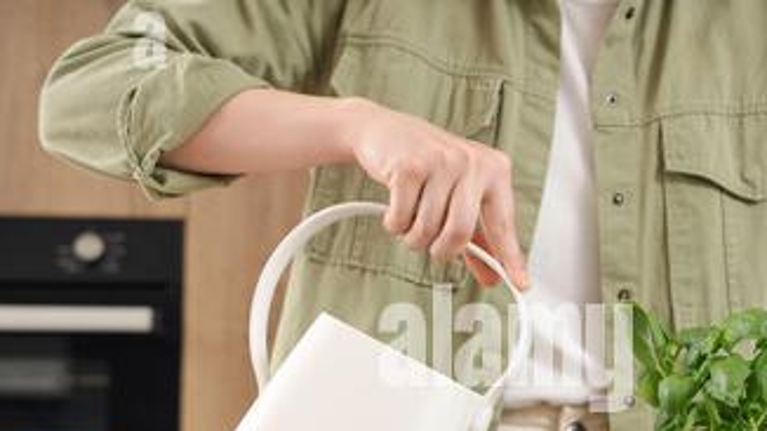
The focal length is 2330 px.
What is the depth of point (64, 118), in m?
1.911
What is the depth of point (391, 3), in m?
2.052
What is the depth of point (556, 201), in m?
2.053
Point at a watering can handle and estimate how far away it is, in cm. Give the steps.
Location: (314, 231)
Endpoints: (259, 274), (530, 319)
Size in pixels = √((530 − 259)² + (319 − 274)²) = 275 px
Actual size ≈ 19.9 cm
Depth = focal length × actual size / size in pixels = 2330 × 19.9 / 275 = 168.6 cm
